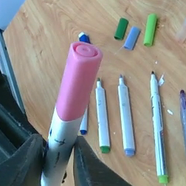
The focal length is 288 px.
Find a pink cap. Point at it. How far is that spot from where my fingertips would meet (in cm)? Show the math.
Where the fingertips would meet: at (57, 142), depth ≈ 14.9 cm
Pink cap: at (80, 80), depth ≈ 10.6 cm
Forward = object depth - fingertip depth = 10.6 - 14.9 = -4.3 cm
Right of the fingertips ≈ 1.0 cm
Down from the fingertips ≈ -2.8 cm
Total distance = √(forward² + right² + down²) = √((-4.3)² + 1.0² + (-2.8)²) = 5.2 cm
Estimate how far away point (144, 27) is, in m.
0.389
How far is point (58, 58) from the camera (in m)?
0.523
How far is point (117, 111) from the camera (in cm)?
37.6
